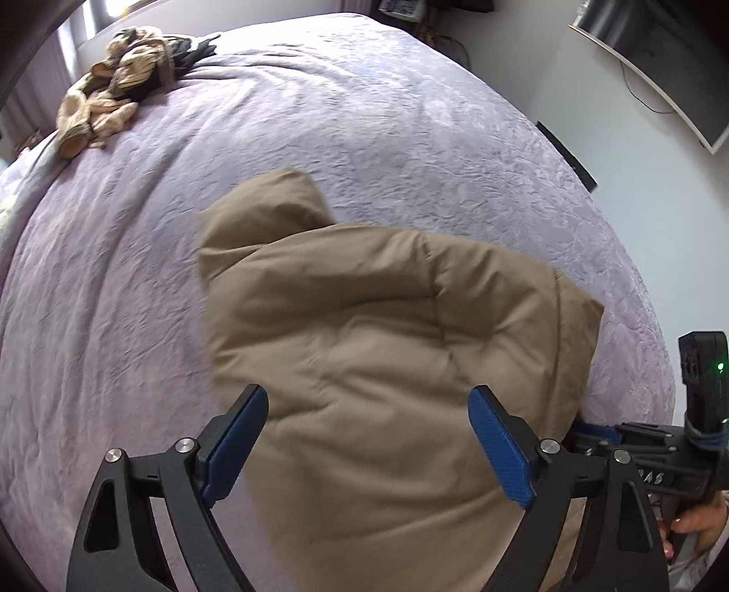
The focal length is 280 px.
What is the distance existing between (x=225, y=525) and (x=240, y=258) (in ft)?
0.729

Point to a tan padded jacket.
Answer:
[365, 342]

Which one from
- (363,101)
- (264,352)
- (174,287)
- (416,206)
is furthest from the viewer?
(363,101)

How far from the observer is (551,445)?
0.067 m

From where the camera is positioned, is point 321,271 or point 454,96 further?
point 454,96

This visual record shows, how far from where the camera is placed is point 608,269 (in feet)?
1.060

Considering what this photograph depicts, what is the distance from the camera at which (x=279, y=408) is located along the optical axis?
6.17 inches

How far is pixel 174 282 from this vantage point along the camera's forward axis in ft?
0.845

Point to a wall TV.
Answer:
[661,59]

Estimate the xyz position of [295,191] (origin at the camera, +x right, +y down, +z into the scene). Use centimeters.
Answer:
(-6.0, -10.4, 22.2)

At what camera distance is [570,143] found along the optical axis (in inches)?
35.31

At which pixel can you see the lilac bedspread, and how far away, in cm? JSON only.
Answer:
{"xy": [319, 114], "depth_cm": 38.2}

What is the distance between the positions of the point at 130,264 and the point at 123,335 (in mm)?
103

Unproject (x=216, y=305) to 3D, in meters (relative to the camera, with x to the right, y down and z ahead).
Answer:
(-0.109, -0.005, 0.185)

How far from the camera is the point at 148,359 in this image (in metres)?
0.223

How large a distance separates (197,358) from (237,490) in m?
0.128

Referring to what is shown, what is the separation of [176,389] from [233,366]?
10.8 centimetres

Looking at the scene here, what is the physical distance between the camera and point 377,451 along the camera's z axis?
0.150m

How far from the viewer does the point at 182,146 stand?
34.0 centimetres

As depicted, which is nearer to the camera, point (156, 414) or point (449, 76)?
point (156, 414)
